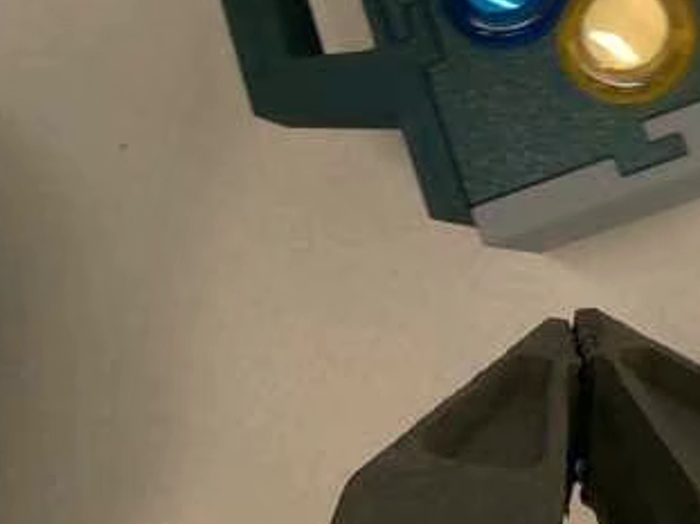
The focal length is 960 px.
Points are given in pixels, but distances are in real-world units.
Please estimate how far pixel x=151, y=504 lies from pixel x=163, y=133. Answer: 13.1 cm
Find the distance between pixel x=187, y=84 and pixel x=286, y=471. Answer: 14.1 cm
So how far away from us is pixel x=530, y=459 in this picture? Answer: 8.8 cm
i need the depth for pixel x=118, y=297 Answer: 36.4 cm
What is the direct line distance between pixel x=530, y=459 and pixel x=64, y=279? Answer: 30.9 cm
